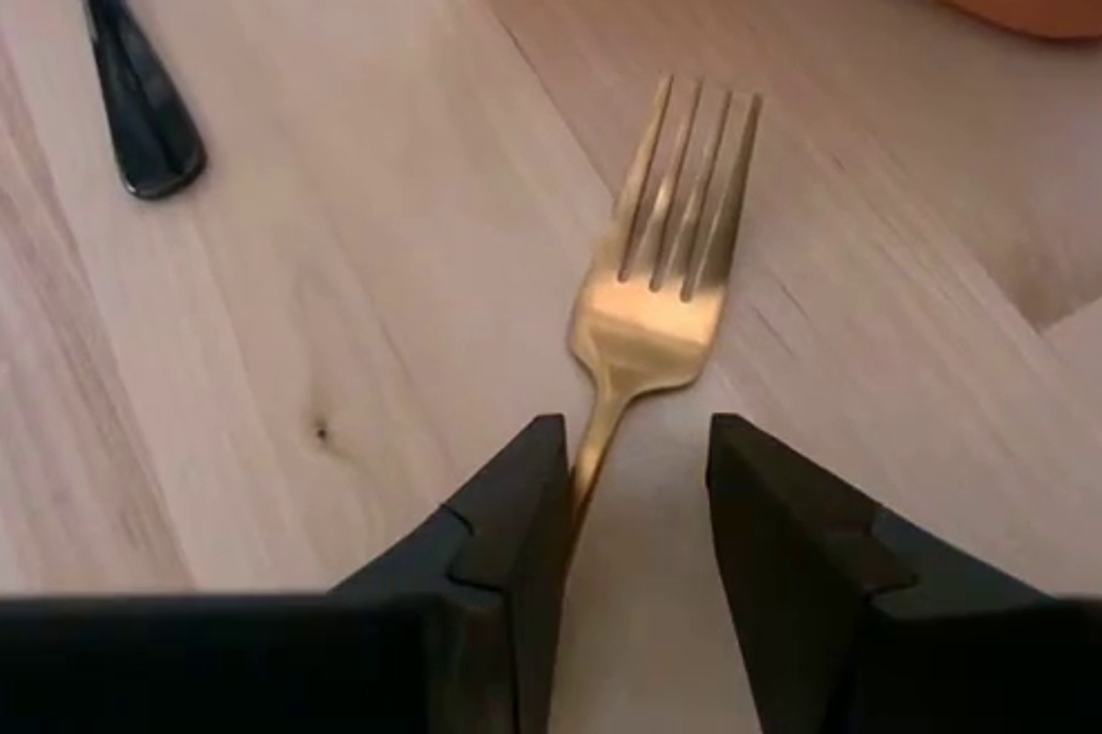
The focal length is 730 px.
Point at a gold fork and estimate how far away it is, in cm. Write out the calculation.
Location: (656, 277)
Edges: (583, 288), (714, 332)
Size in pixels = √((714 − 583)² + (332 − 288)²) = 138 px
Actual size ≈ 2.3 cm
Distance = focal length × actual size ÷ size in pixels = 730 × 2.3 ÷ 138 = 12.2 cm
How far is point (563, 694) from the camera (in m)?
0.109
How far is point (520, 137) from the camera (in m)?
0.137
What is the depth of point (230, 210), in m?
0.140
